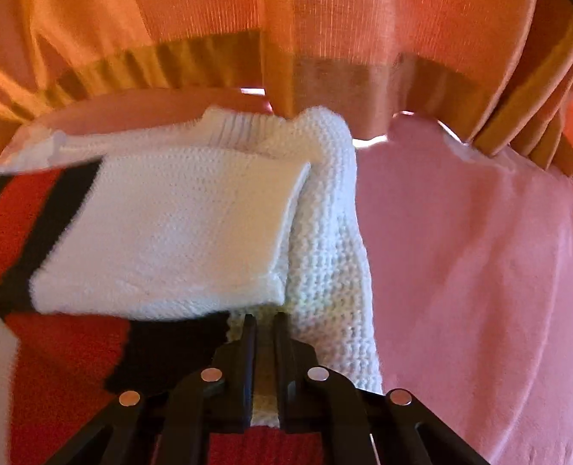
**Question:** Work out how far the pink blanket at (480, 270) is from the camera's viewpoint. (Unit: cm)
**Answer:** About 14.7 centimetres

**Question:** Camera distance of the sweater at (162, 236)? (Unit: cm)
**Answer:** About 12.1 centimetres

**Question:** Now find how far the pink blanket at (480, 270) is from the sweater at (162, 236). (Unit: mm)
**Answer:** About 197 millimetres

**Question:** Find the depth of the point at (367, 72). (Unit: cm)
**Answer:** About 16.5 centimetres

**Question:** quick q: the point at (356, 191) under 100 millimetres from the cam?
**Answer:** No

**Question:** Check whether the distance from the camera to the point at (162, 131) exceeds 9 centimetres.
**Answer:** Yes

